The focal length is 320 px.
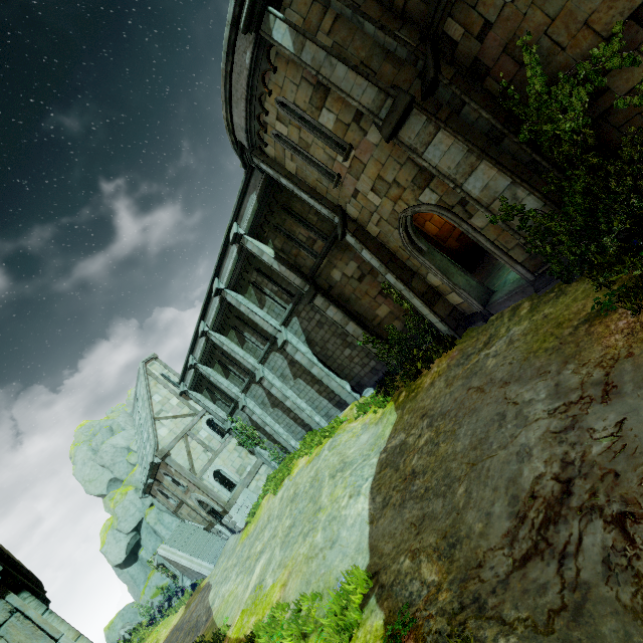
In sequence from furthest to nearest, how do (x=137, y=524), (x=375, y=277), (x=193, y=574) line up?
(x=137, y=524) → (x=193, y=574) → (x=375, y=277)

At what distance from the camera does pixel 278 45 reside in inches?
313

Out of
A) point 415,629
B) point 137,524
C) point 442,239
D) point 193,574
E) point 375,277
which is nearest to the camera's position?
point 415,629

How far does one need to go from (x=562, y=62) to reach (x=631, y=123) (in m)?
1.63

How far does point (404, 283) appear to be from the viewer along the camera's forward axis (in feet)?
35.1

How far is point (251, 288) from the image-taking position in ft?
55.2

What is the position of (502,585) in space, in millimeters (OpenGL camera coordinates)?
(2185, -3177, -3873)

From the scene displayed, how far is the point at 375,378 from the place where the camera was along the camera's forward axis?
1577 cm

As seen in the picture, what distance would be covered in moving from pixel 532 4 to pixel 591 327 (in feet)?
18.2

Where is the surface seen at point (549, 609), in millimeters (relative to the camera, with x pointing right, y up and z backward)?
(2302, -2912, -3252)

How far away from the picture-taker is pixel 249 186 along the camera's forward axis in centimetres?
1380

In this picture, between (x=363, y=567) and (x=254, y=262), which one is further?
(x=254, y=262)

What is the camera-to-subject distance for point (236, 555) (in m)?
18.2

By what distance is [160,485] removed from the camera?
80.7ft

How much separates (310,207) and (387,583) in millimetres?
12128

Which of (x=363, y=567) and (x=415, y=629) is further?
(x=363, y=567)

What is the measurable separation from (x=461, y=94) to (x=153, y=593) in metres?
41.5

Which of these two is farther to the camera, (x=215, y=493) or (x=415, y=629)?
(x=215, y=493)

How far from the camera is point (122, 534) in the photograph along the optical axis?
1192 inches

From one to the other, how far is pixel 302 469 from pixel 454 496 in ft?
37.6

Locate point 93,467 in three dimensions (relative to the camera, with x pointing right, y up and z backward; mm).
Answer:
(-24530, -15758, -34656)

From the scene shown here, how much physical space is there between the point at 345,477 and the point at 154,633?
81.4 feet

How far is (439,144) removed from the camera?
24.1ft
